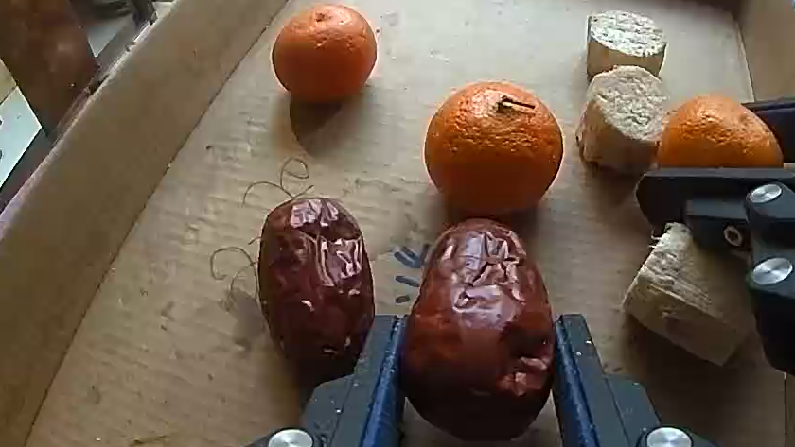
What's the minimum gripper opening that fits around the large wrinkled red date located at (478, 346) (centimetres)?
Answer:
approx. 2.8cm
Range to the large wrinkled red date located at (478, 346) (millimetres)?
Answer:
approx. 100mm
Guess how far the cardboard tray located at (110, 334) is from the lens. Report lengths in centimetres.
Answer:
approx. 13.3cm
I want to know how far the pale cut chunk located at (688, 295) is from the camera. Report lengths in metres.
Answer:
approx. 0.123m
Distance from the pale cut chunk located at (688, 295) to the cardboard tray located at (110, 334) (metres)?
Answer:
approx. 0.150m
